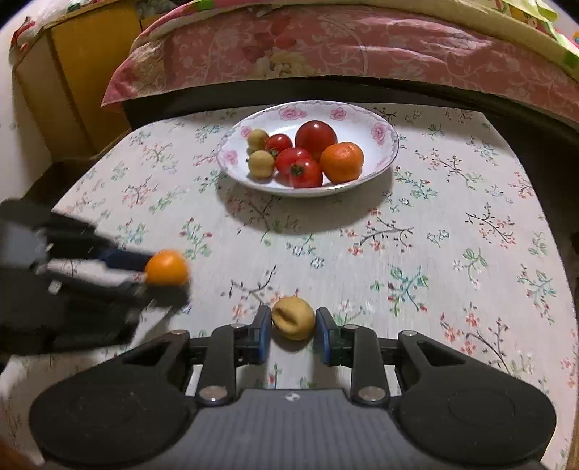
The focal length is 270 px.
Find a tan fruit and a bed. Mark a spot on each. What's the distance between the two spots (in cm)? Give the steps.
Tan fruit: pixel (293, 317), depth ≈ 14.3 cm
Bed: pixel (325, 47), depth ≈ 27.6 cm
Difference across the image ≈ 30.6 cm
Depth difference = 27.6 - 14.3 = 13.3 cm
Total distance = √(difference across the image² + depth difference²) = √(30.6² + 13.3²) = 33.4 cm
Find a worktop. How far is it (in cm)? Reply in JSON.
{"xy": [452, 253], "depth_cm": 19.0}
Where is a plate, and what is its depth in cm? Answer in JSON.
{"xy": [387, 152], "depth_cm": 23.5}
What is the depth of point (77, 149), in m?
0.661
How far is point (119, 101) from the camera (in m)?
0.379
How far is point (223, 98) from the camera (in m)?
0.372
